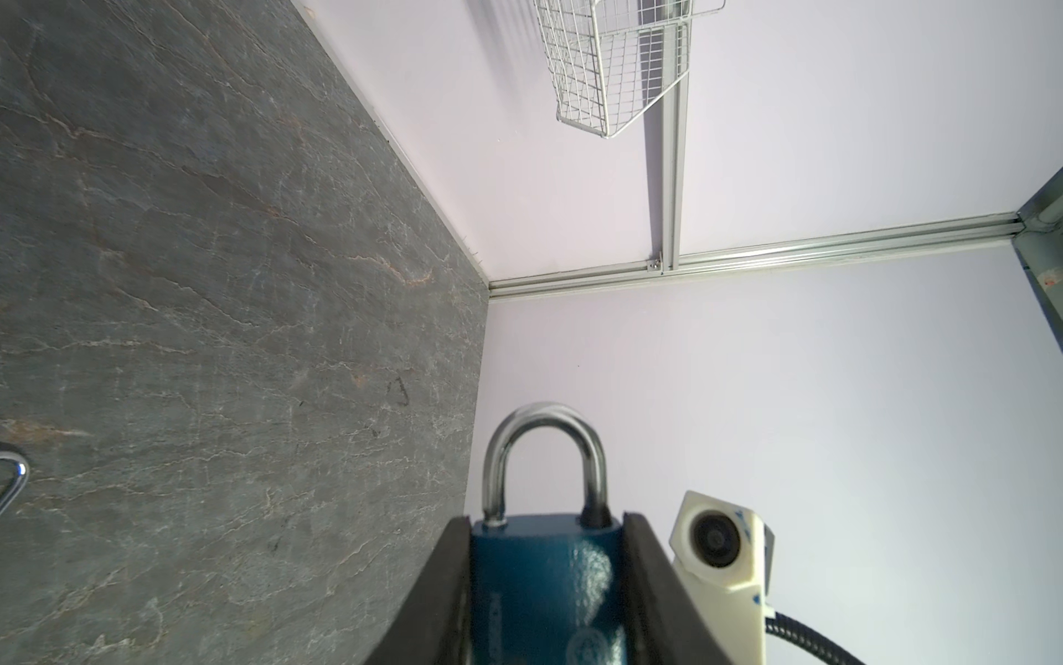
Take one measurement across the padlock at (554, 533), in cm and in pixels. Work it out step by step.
Physical size ≈ 3.4 cm
Edge pixels: (471, 533), (621, 533)
Size in the image = 621 - 471 = 150 px
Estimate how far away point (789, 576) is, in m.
0.555
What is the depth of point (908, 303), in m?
0.648
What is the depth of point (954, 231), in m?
0.653
